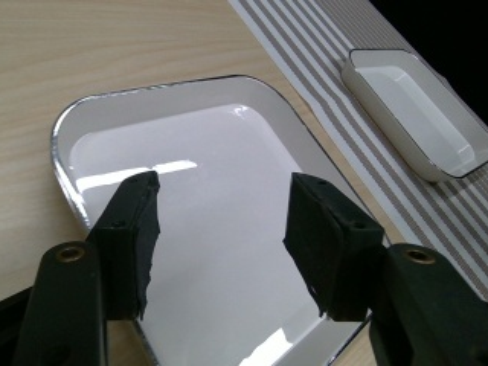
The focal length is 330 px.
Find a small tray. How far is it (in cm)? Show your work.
Location: (420, 115)
Opposite edges: (357, 49), (472, 172)
Apparent span = √((472 - 357)² + (172 - 49)²) = 168 px
Actual span ≈ 16.8 cm
Distance = focal length × actual span / apparent span = 330 × 16.8 / 168 = 33.0 cm
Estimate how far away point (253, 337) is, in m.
0.151
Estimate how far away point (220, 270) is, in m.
0.161
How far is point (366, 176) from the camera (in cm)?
25.7
